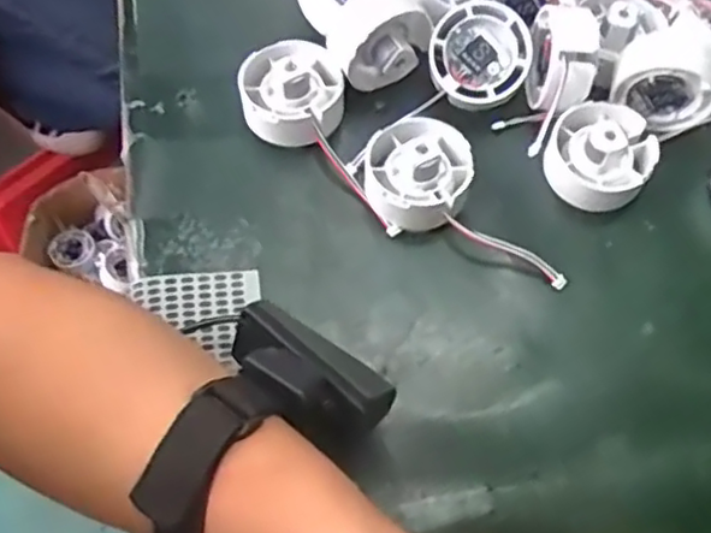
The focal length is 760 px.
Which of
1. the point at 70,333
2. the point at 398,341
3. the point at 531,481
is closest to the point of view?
the point at 70,333

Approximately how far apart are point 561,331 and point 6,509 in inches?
41.78

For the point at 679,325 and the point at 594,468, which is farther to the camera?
the point at 679,325

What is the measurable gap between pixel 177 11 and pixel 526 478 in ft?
1.13

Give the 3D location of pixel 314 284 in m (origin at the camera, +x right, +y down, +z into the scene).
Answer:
(-0.021, 0.009, 0.386)

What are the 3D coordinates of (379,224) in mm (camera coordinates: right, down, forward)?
(13, -22, 397)

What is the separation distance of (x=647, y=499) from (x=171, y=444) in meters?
0.21

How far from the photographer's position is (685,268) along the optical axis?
1.271 feet

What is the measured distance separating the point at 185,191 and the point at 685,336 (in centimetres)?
26.4

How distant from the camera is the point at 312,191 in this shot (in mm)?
407

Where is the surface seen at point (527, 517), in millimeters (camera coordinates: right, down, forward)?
(74, 108, 328)

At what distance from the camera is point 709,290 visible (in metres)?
0.38

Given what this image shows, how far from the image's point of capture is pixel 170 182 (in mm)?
402

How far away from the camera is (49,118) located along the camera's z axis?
1.05 meters

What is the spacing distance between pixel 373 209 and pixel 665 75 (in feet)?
0.55

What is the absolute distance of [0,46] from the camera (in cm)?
89.2

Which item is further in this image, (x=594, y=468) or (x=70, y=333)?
(x=594, y=468)

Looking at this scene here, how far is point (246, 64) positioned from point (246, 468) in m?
0.23

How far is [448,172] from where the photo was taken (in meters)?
0.39

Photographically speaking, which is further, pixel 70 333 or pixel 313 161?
pixel 313 161

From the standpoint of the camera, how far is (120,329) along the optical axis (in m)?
0.31

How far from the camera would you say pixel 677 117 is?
0.41 m

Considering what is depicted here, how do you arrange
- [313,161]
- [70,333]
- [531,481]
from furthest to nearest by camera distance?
[313,161] → [531,481] → [70,333]
